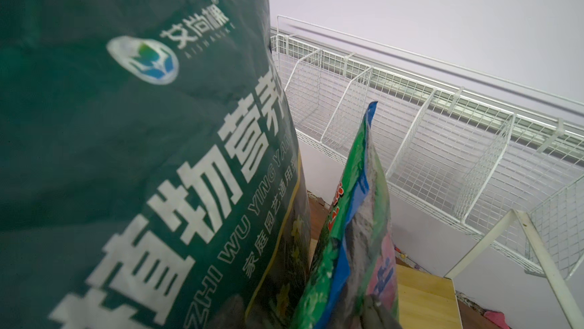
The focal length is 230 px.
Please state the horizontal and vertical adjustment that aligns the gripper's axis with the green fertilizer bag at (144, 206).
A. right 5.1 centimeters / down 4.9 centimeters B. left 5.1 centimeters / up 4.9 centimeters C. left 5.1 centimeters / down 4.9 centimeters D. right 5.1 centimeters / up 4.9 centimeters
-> B. left 5.1 centimeters / up 4.9 centimeters
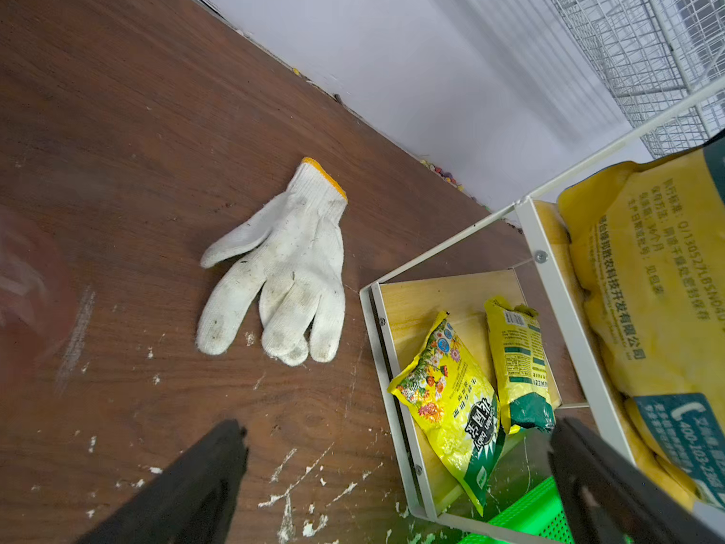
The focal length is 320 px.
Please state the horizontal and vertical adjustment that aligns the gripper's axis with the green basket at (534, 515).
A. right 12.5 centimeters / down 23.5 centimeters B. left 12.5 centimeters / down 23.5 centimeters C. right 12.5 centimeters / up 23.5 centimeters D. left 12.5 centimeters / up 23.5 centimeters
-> A. right 12.5 centimeters / down 23.5 centimeters
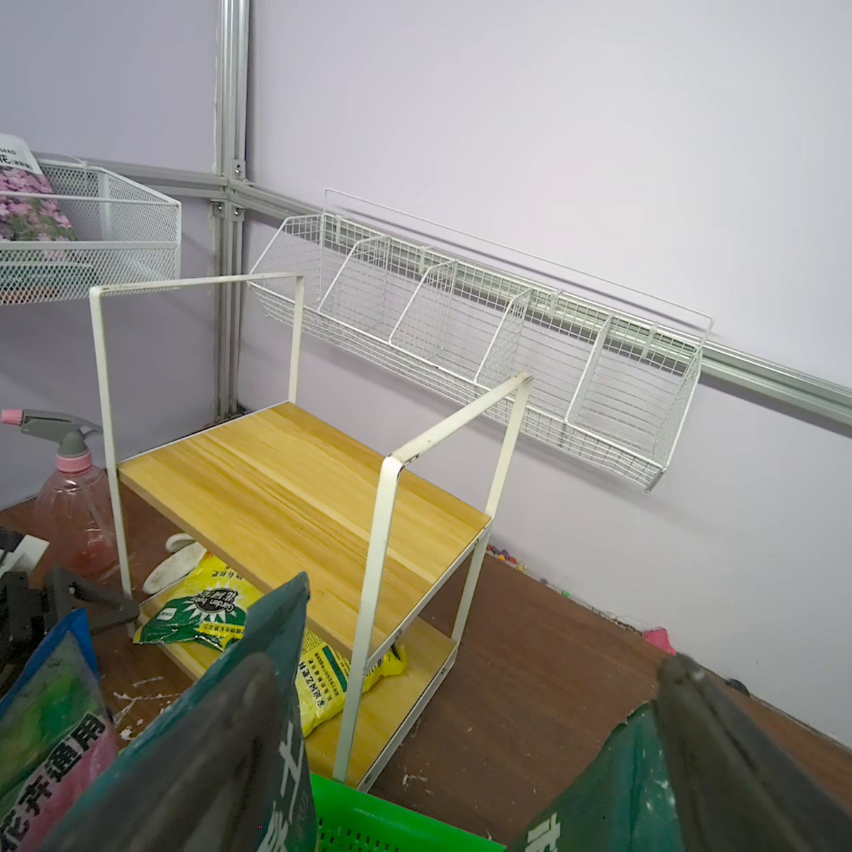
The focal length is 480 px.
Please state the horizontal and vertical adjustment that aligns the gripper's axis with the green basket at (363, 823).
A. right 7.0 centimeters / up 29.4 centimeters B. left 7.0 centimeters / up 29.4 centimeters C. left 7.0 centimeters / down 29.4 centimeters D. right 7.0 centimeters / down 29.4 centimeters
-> C. left 7.0 centimeters / down 29.4 centimeters
